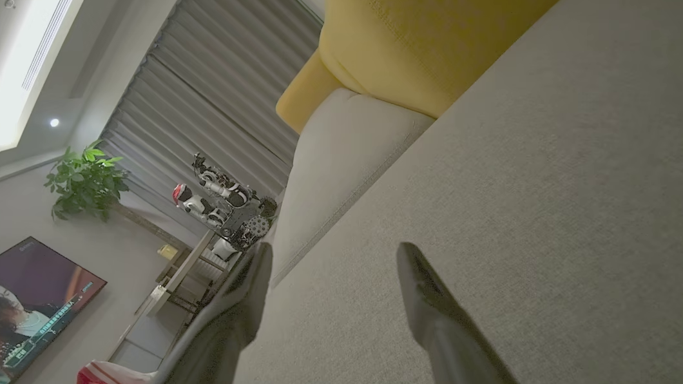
Which is the more faraway one, the point at column 488, row 378 or the plant at column 87, row 182?
Answer:
plant at column 87, row 182
Could you figure out which of the point at column 446, row 325 and the point at column 401, row 167 is farther away?
Answer:
point at column 401, row 167
Can you measure the plant at column 87, row 182 to the point at column 14, row 332 in centimetres? A rough figure will do. Leave out the unit.
Answer:
153
the depth at the point at column 341, row 237 in centimetres? A rough figure will do. Leave out the unit.
Answer:
44
How far does the camera sit from the point at column 14, row 332 in centimetres? A rough figure will do. Leave out the unit.
Answer:
187
